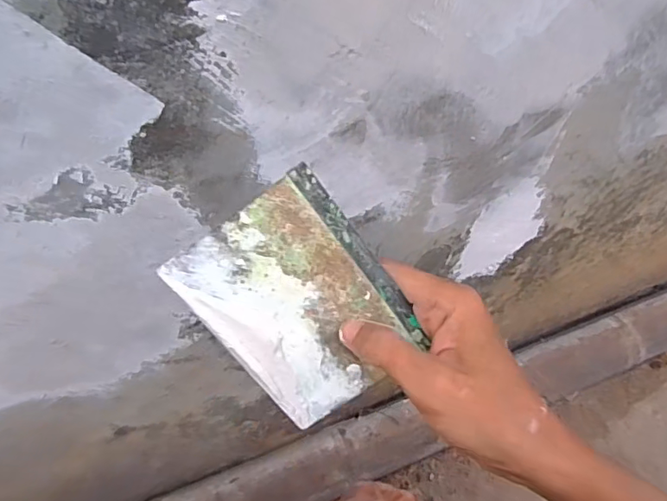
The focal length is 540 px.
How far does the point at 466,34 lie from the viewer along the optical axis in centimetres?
29.1

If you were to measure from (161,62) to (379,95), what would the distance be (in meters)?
0.12

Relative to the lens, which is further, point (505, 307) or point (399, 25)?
point (505, 307)

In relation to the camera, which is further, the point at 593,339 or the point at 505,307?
the point at 593,339

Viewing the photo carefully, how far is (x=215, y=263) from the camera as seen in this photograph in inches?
10.41

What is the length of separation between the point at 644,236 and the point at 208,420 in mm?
544

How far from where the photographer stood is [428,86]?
0.31 metres

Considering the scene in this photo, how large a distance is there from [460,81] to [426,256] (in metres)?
0.18

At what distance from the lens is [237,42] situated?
0.803ft

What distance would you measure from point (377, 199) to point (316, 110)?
0.335ft

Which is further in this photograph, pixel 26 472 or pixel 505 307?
pixel 505 307

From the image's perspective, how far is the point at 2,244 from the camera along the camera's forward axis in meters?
0.28

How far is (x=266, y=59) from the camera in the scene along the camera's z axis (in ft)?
0.84

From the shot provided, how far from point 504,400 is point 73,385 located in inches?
12.53

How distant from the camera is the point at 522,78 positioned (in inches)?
13.23

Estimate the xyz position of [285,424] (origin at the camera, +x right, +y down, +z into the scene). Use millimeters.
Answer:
(-59, 214, 667)

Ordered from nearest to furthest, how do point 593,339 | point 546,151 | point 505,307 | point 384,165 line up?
1. point 384,165
2. point 546,151
3. point 505,307
4. point 593,339

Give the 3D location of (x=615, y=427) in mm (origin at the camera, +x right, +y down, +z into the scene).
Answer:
(409, 256, 787)

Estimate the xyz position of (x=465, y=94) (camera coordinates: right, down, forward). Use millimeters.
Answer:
(80, -94, 328)

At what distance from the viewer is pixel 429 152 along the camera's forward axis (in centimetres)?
35.9

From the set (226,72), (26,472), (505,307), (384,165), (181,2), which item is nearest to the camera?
(181,2)

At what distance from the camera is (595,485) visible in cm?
24.1

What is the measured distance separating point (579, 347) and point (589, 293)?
3.13 inches
